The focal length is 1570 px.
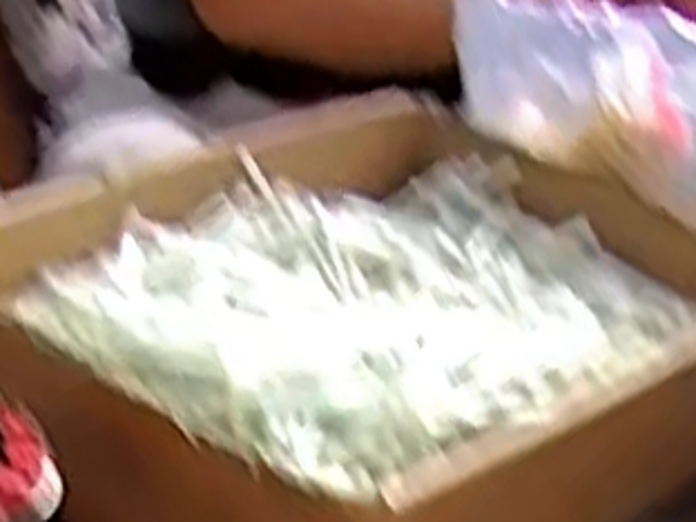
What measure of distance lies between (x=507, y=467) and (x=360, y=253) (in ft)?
0.69

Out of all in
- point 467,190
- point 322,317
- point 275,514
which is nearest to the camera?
point 275,514

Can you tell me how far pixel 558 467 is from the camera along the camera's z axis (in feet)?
1.83

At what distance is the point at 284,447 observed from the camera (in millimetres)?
558

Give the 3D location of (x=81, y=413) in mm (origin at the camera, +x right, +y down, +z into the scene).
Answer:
(-95, 54, 557)

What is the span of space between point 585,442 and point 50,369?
194 millimetres

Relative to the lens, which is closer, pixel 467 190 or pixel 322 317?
pixel 322 317

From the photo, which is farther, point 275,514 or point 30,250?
point 30,250

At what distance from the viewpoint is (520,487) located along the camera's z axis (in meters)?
0.54

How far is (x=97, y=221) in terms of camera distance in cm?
68.3

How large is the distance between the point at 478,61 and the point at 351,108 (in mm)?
68

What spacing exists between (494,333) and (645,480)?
9.1 cm

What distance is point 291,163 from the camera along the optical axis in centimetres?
76.5

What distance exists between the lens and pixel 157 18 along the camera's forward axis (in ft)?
3.54

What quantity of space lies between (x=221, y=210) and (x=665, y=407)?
222 millimetres

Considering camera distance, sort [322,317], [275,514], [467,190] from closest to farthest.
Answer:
1. [275,514]
2. [322,317]
3. [467,190]

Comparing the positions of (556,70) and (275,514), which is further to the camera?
(556,70)

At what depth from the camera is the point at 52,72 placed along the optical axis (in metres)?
1.23

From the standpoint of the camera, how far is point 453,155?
0.81 metres

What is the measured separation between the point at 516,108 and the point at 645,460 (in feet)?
0.80

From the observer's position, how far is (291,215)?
0.73 meters

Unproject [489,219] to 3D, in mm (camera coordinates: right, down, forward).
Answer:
(70, -20, 780)

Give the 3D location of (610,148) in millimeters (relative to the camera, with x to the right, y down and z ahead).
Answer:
(129, -55, 777)
